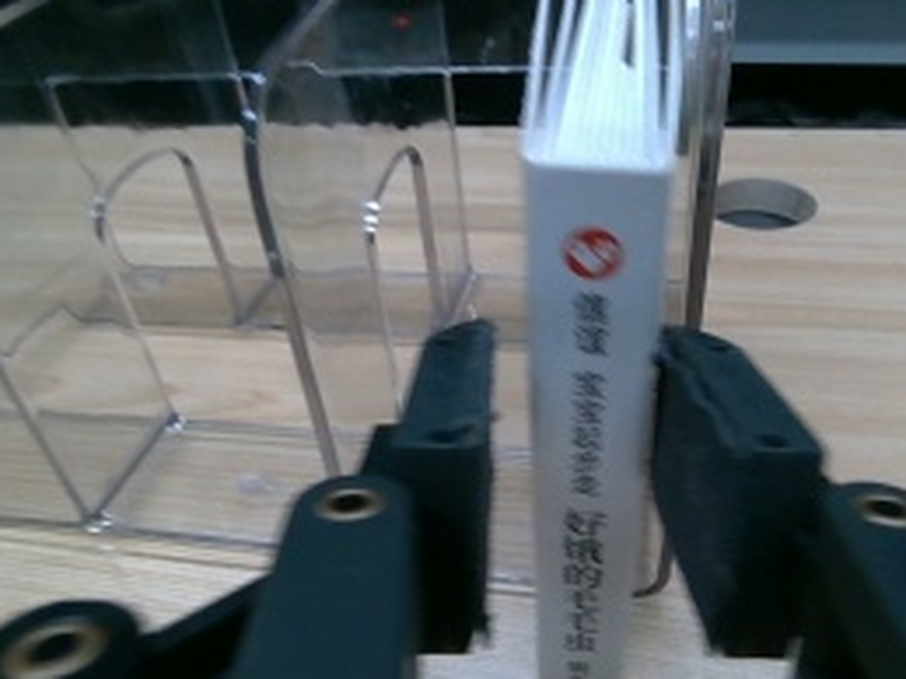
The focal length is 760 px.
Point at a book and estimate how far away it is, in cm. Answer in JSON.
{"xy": [613, 218], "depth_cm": 7.8}
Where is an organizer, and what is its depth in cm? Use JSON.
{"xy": [152, 225], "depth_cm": 36.9}
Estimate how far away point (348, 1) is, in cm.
16.9
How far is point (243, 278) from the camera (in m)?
0.284
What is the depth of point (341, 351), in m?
0.178
